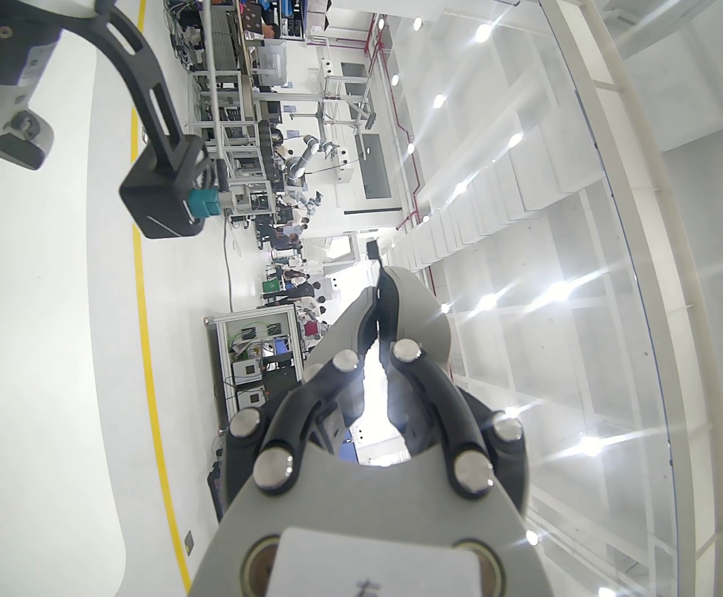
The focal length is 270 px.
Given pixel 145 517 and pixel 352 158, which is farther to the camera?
pixel 352 158

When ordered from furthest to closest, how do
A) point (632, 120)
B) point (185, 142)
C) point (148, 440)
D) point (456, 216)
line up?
point (456, 216) → point (632, 120) → point (148, 440) → point (185, 142)

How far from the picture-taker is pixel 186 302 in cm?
240.1

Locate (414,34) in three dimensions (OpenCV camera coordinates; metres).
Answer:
(0.817, -4.839, 5.037)

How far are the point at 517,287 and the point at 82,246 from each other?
4512mm

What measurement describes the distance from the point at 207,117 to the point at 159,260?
2756 millimetres

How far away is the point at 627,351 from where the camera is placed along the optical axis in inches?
108.83

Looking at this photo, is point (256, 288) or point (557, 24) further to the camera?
point (256, 288)

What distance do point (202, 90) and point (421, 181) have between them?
4.027m

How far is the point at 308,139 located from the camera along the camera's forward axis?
3.769 meters

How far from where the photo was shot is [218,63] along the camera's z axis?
10.836ft

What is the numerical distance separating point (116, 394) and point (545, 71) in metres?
4.863

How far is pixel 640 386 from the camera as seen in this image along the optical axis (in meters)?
2.665

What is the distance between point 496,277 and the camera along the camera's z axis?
4396 millimetres

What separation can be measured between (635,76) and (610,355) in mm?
2905

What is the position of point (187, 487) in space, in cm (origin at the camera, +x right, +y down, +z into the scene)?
(-133.2, 144.6, 180.9)

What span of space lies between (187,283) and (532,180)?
397.9 cm

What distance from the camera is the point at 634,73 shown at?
2.474 m

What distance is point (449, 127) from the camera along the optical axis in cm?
478.6

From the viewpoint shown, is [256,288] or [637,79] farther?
[256,288]

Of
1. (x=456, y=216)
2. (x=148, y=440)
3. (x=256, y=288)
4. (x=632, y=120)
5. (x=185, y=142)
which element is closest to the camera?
(x=185, y=142)

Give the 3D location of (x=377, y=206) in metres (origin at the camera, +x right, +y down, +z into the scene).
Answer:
(0.150, -1.814, 6.228)

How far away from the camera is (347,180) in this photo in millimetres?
5903
